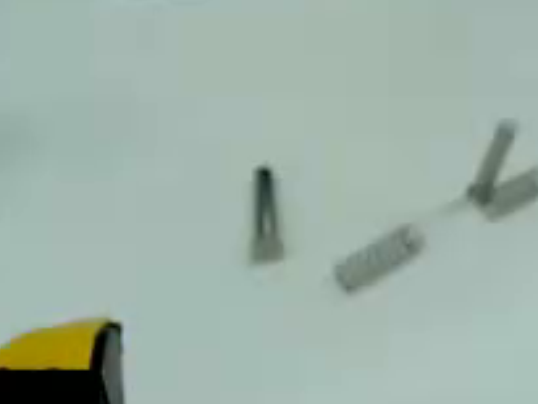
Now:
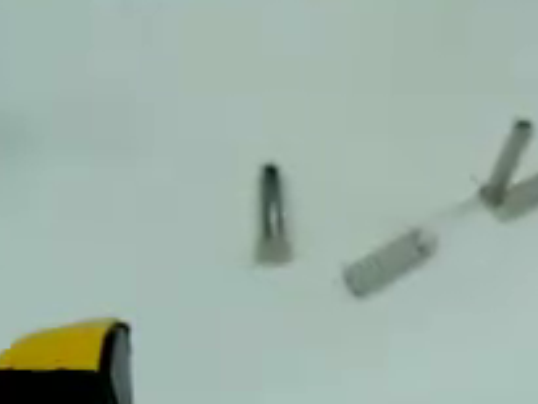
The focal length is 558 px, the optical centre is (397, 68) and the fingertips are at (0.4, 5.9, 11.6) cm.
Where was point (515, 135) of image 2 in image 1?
[501, 135]
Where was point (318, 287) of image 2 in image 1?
[311, 284]
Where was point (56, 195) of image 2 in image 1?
[58, 199]
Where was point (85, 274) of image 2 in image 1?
[85, 274]
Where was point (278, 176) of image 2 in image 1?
[272, 179]
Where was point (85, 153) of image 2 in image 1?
[85, 159]
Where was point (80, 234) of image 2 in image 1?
[80, 237]
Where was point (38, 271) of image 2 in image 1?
[39, 273]
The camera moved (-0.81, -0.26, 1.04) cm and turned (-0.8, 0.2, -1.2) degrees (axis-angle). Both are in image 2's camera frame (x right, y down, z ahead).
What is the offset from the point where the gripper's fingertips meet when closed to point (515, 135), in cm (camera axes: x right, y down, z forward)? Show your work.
Match in image 1: (501, 135)
Lens distortion: too large to triangulate
Depth ≈ 29.9 cm
Right of the camera ≈ 6.5 cm
Down from the camera ≈ 3.7 cm
Offset = (right, down, depth) − fingertips = (6.5, 3.7, 29.9) − (0.4, 5.9, 11.6) = (6.1, -2.2, 18.3) cm
Between the fingers? no
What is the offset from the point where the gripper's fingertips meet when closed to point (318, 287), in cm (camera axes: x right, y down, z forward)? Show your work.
Match in image 1: (311, 284)
Lens distortion: large, but it mostly cancels out here
Without the rotation = (311, 284) rotated by (0.8, -0.2, 1.2) degrees = (305, 273)
Shift in y = 273 − 287 = -14 px
Pixels from centre = 273 − 68 = 205 px
Depth = (focal length × move down − pixels from centre × move ahead) / shift = (558 × (-0.26) − 205 × 1.04) / (-14) = (-145.08 − 213.2) / (-14) = -358.28 / (-14) = 25.6 cm
Right of the camera ≈ -3.8 cm
Down from the camera ≈ 10.7 cm
Offset = (right, down, depth) − fingertips = (-3.8, 10.7, 25.6) − (0.4, 5.9, 11.6) = (-4.2, 4.8, 14.0) cm
Between the fingers? no
